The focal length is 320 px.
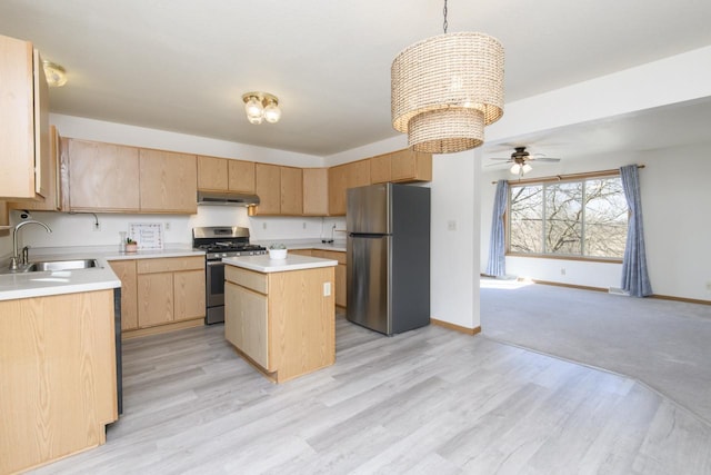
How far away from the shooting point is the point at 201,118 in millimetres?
3646

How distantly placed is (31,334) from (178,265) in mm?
2140

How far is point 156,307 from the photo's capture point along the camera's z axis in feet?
11.5

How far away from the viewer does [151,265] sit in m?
3.48

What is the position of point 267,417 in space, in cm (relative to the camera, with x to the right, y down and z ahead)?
(-55, 112, 203)

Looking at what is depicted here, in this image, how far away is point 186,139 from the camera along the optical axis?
4.30 metres

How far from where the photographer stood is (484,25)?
1.98 metres

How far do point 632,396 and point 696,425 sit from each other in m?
0.35

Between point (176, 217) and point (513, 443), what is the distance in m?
4.27

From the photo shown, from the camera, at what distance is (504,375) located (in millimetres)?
2592

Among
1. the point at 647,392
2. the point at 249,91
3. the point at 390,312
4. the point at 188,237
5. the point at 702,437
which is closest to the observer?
the point at 702,437

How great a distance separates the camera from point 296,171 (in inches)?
197

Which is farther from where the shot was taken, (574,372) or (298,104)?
(298,104)

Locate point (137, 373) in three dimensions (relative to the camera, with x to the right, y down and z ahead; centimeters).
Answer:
(-176, 109, 261)

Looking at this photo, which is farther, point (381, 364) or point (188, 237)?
point (188, 237)

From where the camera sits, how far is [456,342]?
333cm

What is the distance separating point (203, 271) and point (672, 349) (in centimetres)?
496

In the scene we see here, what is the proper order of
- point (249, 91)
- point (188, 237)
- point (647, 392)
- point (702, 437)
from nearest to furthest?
point (702, 437) → point (647, 392) → point (249, 91) → point (188, 237)

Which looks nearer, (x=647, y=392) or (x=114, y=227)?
(x=647, y=392)

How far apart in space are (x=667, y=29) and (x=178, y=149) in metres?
4.80

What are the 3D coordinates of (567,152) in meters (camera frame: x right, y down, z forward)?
(3.55, -1.41, 5.44)

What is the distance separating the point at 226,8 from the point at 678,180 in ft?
21.8

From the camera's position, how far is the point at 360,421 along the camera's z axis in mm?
1989
